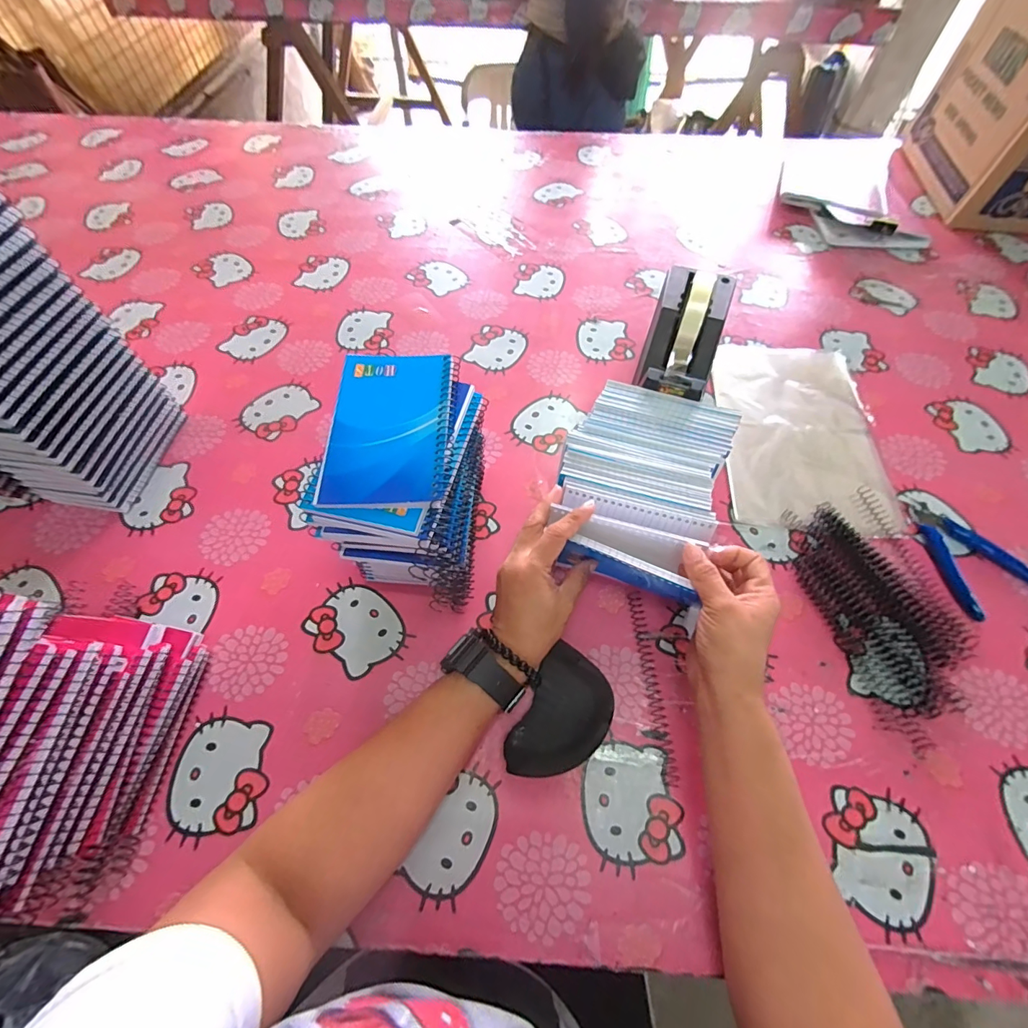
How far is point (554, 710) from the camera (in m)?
0.348
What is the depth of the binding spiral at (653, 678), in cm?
38.4
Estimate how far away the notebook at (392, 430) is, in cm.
31.8
